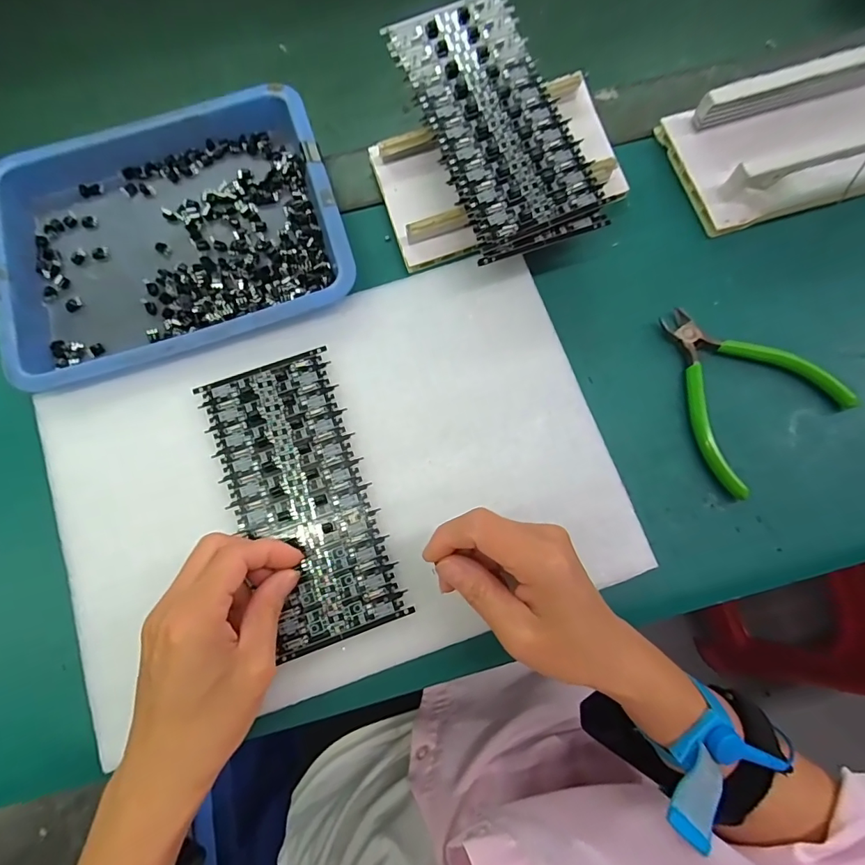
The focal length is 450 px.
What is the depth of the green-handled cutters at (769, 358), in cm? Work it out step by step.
Opposite edges: (659, 322), (858, 402)
Real size ~ 13.2 cm
Apparent size = sqrt((858 - 659)**2 + (402 - 322)**2) = 214 px
Depth = focal length * real size / apparent size = 450 * 13.2 / 214 = 27.8 cm
